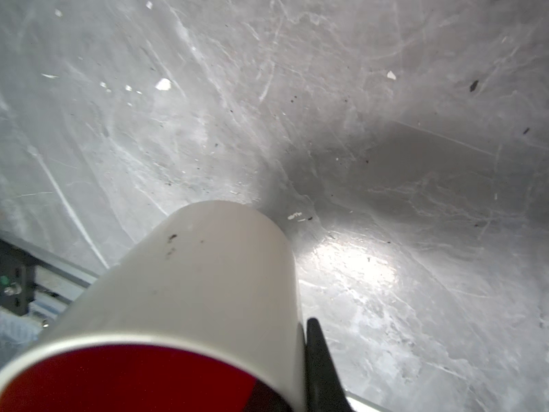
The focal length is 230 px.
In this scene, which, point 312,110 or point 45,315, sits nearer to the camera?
point 312,110

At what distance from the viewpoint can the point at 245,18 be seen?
0.547ft

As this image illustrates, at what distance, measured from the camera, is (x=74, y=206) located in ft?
0.841

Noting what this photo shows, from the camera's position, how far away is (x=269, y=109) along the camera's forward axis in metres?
0.174

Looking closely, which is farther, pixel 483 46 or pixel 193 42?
pixel 193 42

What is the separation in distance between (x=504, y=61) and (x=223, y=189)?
205mm

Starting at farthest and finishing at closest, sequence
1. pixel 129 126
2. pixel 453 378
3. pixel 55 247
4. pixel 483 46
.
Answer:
pixel 55 247 > pixel 129 126 > pixel 453 378 > pixel 483 46

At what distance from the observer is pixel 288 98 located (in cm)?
16.8

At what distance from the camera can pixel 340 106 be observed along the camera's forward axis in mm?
157

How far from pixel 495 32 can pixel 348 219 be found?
13.8 centimetres

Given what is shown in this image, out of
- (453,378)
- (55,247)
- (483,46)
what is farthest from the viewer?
(55,247)

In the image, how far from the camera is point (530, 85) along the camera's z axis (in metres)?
0.122

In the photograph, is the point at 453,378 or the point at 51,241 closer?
the point at 453,378

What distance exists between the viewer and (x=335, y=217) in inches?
6.83

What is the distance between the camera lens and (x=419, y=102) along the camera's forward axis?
0.465ft

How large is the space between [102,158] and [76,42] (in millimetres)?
95

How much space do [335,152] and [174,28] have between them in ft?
0.514

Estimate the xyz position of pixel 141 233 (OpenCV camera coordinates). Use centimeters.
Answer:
(-12.7, 2.5, 23.6)

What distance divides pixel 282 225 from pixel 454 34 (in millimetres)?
163

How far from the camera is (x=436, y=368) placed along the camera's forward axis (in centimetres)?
17.0

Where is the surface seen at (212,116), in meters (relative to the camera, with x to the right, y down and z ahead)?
(-0.048, -0.068, 0.189)

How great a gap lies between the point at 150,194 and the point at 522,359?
31.7 centimetres

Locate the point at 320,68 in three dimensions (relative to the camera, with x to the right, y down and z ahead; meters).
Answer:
(0.033, -0.091, 0.157)
